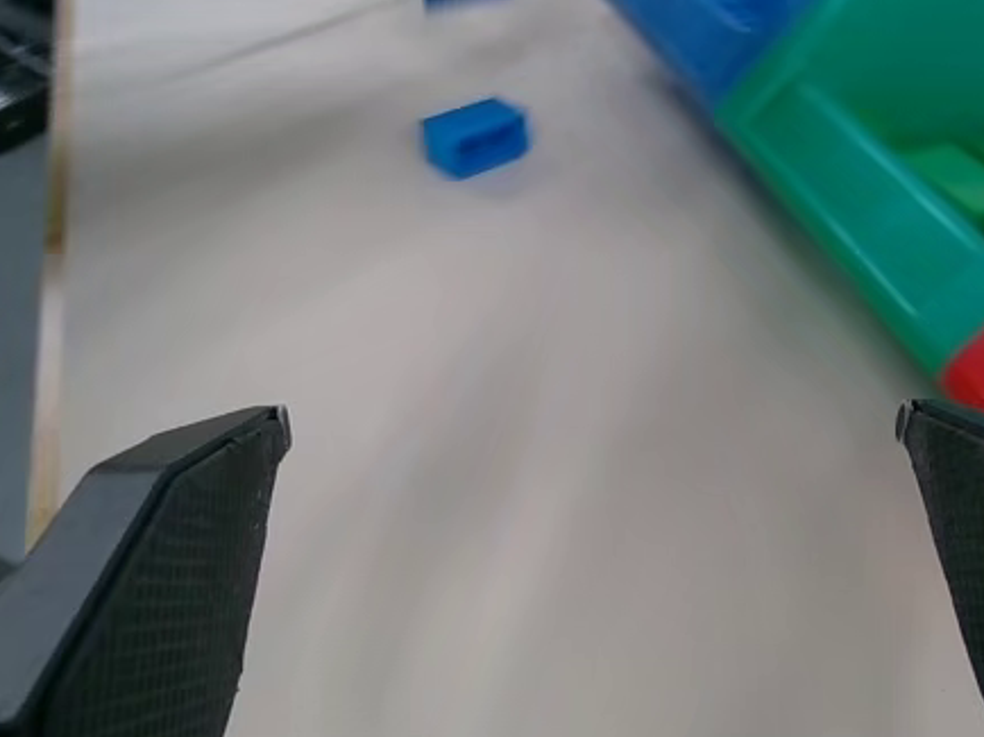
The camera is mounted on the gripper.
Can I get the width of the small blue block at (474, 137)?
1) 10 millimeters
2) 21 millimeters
2
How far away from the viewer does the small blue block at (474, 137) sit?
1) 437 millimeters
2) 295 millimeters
2
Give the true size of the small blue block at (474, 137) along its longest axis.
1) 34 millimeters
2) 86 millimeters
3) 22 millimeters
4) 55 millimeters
1
